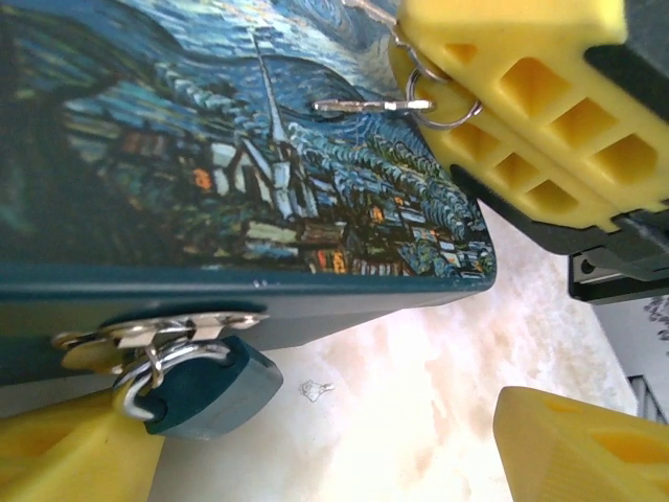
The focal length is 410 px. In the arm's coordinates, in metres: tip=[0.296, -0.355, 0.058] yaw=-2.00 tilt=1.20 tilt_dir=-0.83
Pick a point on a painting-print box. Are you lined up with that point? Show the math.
Painting-print box: at (240, 157)
Spot straight below the gripper: (226, 428)
Gap right in the image ≈ -0.048 m (as if seen from straight overhead; perspective puts the point's pixel right of the landing spot)
Gap up in the image ≈ 0.022 m
Image right, in the arm's axes = (cos(yaw), sin(yaw)) = (cos(-2.00), sin(-2.00)) = (-0.416, -0.909)
Image up, in the arm's axes = (-sin(yaw), cos(yaw)) = (0.909, -0.416)
Move = gap right × image right + gap up × image up = -0.048 × (-0.416, -0.909) + 0.022 × (0.909, -0.416) = (0.040, 0.034) m
New position = tip + move = (0.296, -0.355) + (0.040, 0.034) = (0.336, -0.321) m
Length of the move = √(0.040² + 0.034²) = 0.052 m
Lined up (within 0.02 m)? 0.052 ≥ 0.02, so no
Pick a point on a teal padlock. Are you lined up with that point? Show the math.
Teal padlock: at (204, 389)
Spot straight below the gripper: (226, 428)
Gap right in the image ≈ -0.031 m
Gap up in the image ≈ -0.002 m
Image right, in the arm's axes = (cos(yaw), sin(yaw)) = (cos(-2.00), sin(-2.00)) = (-0.416, -0.909)
Image up, in the arm's axes = (-sin(yaw), cos(yaw)) = (0.909, -0.416)
Move = gap right × image right + gap up × image up = -0.031 × (-0.416, -0.909) + (-0.002) × (0.909, -0.416) = (0.011, 0.029) m
New position = tip + move = (0.296, -0.355) + (0.011, 0.029) = (0.307, -0.326) m
Length of the move = √(0.011² + 0.029²) = 0.031 m
Lined up (within 0.02 m)? 0.031 ≥ 0.02, so no
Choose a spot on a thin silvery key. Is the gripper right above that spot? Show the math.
Thin silvery key: at (361, 105)
Spot straight below the gripper: (226, 428)
Gap right in the image ≈ -0.027 m (as if seen from straight overhead; perspective puts the point's pixel right of the landing spot)
Gap up in the image ≈ 0.049 m
Image right, in the arm's axes = (cos(yaw), sin(yaw)) = (cos(-2.00), sin(-2.00)) = (-0.416, -0.909)
Image up, in the arm's axes = (-sin(yaw), cos(yaw)) = (0.909, -0.416)
Move = gap right × image right + gap up × image up = -0.027 × (-0.416, -0.909) + 0.049 × (0.909, -0.416) = (0.056, 0.004) m
New position = tip + move = (0.296, -0.355) + (0.056, 0.004) = (0.352, -0.351) m
Length of the move = √(0.056² + 0.004²) = 0.056 m
Lined up (within 0.02 m)? 0.056 ≥ 0.02, so no
